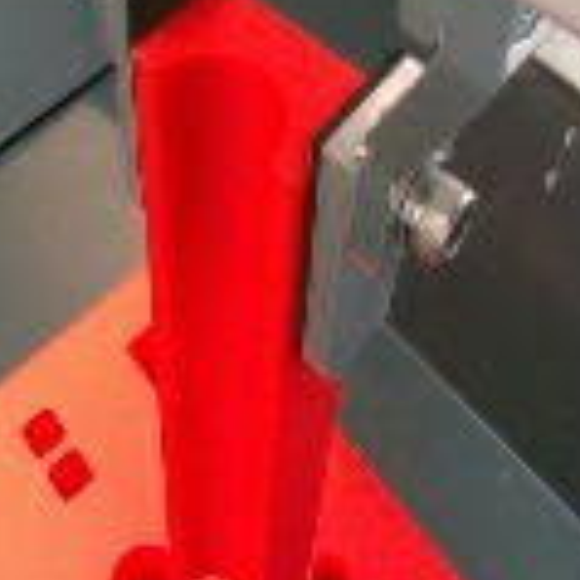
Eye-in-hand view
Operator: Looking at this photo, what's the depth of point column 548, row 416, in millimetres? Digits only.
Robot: 428
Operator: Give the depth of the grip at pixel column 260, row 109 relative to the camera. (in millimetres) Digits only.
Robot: 128
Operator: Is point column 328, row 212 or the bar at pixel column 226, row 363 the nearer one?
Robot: point column 328, row 212
